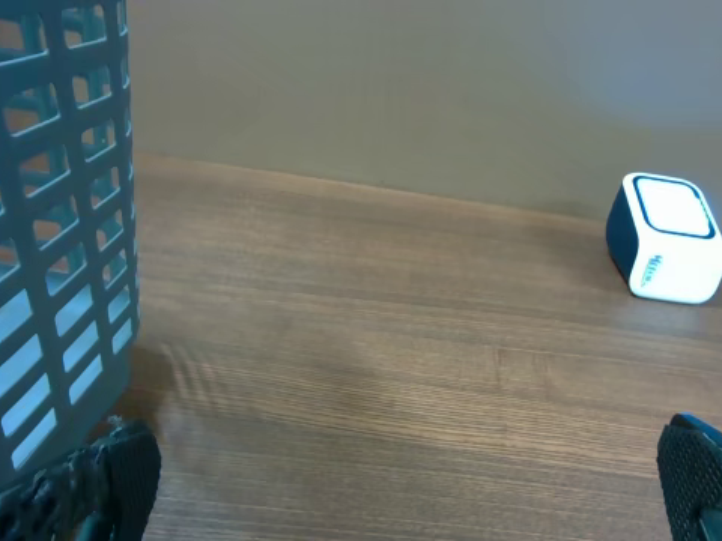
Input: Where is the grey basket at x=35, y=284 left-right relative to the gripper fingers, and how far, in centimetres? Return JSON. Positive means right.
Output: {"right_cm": -15}
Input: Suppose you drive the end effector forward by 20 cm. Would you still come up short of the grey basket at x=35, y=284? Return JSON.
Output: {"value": false}
